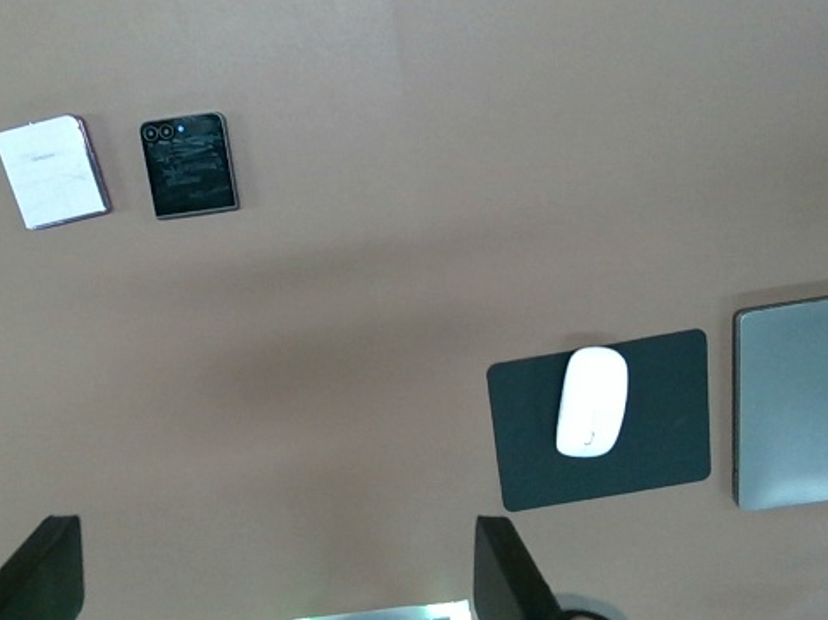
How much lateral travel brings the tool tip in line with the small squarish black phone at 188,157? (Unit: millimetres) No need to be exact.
Best guess: 104 mm to the left.
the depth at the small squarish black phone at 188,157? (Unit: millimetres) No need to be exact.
The camera is 567 mm from the small squarish black phone at 188,157.
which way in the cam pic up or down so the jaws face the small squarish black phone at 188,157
The gripper should go up.
